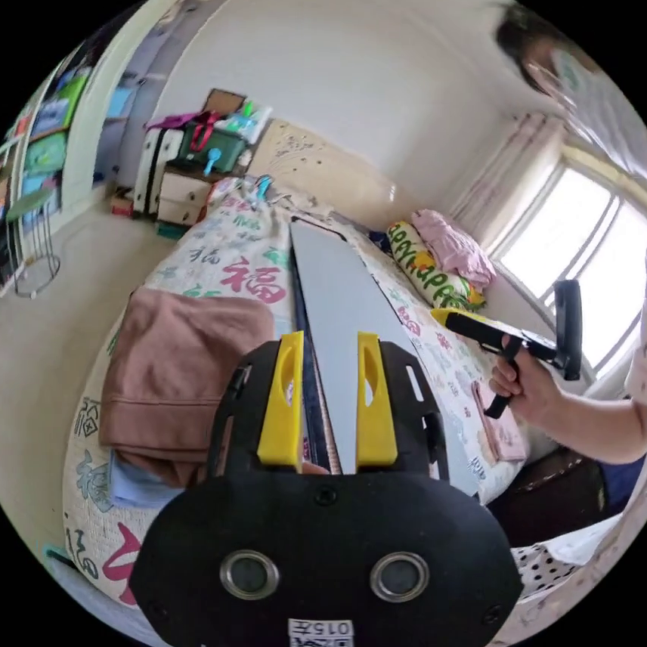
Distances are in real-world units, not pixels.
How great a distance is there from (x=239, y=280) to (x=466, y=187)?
7.711ft

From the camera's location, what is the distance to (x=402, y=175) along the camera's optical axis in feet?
5.665

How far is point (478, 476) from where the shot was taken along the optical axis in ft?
1.503

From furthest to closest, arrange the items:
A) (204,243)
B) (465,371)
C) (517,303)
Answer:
1. (517,303)
2. (465,371)
3. (204,243)

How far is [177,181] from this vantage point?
1.018 m

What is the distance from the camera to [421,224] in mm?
1567

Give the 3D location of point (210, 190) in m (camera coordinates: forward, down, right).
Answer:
(1.093, -0.838, -0.718)

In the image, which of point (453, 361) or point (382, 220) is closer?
point (453, 361)

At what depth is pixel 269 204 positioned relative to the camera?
125.1 cm

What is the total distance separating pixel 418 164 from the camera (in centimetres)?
164.8

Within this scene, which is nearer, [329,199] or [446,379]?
[446,379]

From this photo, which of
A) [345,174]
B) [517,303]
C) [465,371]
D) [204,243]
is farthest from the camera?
[345,174]

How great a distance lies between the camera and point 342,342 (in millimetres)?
588

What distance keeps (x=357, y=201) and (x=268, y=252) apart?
1490mm

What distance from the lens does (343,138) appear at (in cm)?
145.7

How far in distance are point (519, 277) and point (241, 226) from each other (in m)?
2.150

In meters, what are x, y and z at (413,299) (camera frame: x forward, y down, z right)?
(1.232, -0.148, 0.547)

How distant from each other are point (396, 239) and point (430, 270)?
519mm

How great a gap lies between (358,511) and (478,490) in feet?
2.462

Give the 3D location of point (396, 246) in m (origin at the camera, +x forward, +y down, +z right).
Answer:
(1.698, -0.668, 0.620)

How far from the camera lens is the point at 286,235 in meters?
0.970

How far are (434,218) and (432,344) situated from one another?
117.8 cm

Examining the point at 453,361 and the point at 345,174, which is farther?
the point at 345,174
